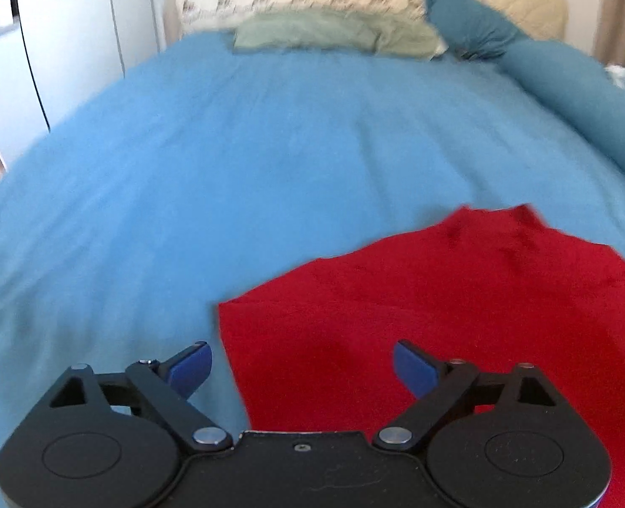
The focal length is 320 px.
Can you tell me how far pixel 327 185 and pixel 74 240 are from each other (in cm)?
24.7

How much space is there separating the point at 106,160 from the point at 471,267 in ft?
1.381

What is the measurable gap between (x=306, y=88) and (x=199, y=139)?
9.43 inches

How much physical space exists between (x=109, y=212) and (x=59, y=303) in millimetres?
107

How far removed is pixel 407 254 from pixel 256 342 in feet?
0.408

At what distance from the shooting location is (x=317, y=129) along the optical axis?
0.368 meters

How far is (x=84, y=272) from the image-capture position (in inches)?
8.06

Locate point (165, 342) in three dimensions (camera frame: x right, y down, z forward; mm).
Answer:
(-91, 54, 172)

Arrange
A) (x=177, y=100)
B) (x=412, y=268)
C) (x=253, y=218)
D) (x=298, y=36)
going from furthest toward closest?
1. (x=298, y=36)
2. (x=177, y=100)
3. (x=253, y=218)
4. (x=412, y=268)

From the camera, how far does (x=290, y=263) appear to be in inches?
8.63

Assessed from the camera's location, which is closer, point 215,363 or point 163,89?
point 215,363

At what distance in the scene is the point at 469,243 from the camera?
23.3cm

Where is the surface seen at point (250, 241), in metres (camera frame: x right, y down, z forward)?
(-0.047, -0.010, 0.234)

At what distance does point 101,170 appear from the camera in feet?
1.010

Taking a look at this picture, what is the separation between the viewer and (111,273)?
0.679 feet

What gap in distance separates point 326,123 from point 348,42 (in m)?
0.597

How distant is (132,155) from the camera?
0.329m

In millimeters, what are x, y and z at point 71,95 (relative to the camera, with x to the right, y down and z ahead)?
(-712, -495, 635)

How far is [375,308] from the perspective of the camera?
19.0 centimetres

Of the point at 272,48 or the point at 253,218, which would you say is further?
the point at 272,48

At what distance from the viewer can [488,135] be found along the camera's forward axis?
1.332ft

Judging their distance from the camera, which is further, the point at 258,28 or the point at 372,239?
the point at 258,28

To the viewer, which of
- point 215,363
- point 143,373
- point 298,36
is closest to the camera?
point 143,373
